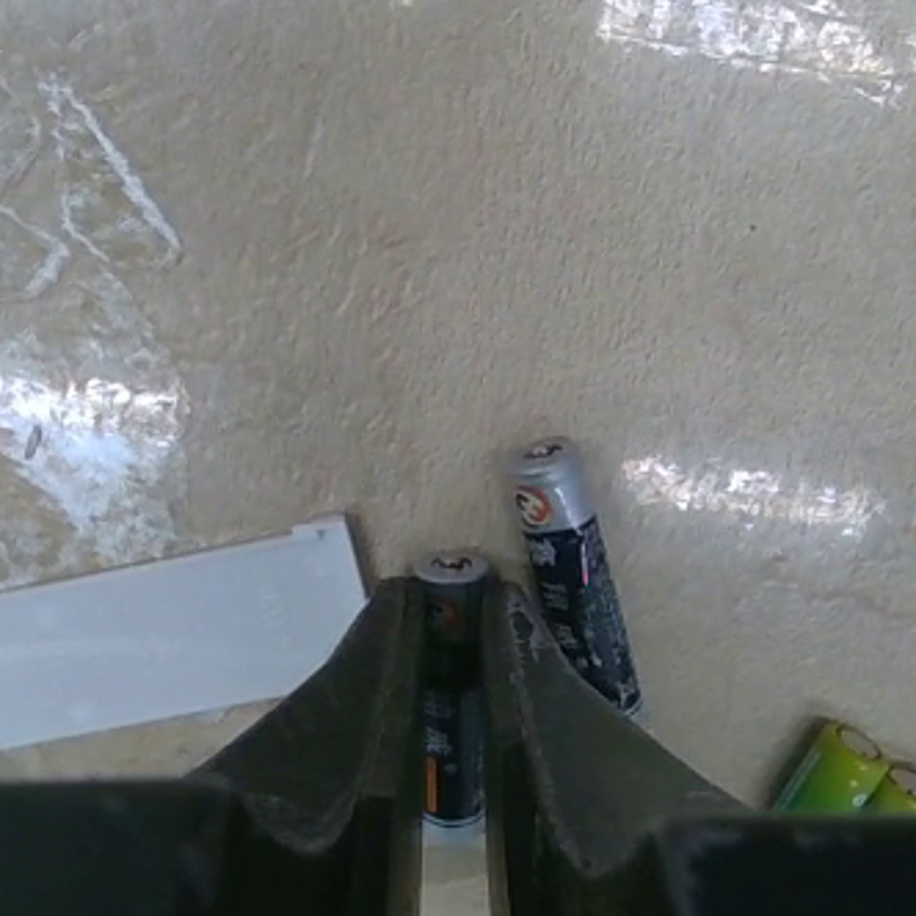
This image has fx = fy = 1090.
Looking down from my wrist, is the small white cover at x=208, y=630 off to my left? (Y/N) Y
